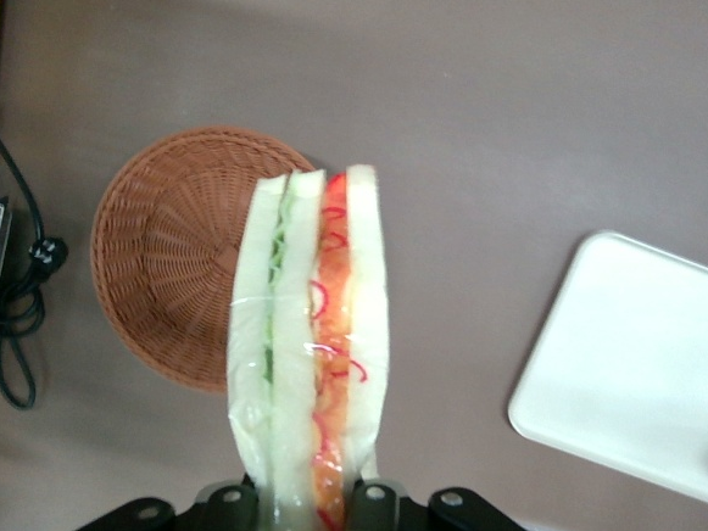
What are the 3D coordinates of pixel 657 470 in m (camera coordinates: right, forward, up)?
(0.378, 0.571, -0.256)

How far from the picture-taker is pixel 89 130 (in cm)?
56.2

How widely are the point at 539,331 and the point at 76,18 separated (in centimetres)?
64.6

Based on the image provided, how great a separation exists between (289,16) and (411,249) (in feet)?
0.97

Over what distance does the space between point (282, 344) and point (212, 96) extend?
491 mm

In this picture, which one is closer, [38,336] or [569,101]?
[569,101]

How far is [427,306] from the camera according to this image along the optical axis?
0.56 meters

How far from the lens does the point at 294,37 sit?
0.53 m

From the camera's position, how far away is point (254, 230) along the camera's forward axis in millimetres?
156

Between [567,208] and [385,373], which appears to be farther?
[567,208]

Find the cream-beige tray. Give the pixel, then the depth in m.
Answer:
[659,374], 0.554 m

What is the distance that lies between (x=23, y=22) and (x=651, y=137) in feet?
2.36

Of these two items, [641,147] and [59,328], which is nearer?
[641,147]

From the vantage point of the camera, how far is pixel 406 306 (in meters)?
0.57

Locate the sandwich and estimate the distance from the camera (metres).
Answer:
(312, 324), 0.130 metres

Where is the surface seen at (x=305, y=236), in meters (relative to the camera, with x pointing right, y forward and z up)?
(-0.015, 0.149, 0.009)

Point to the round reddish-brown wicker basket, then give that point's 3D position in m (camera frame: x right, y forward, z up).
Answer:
(171,264), at (-0.215, 0.562, 0.001)

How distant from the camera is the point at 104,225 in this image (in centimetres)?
52.5

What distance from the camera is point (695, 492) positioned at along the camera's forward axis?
0.57 metres

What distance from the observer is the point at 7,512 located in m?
0.64
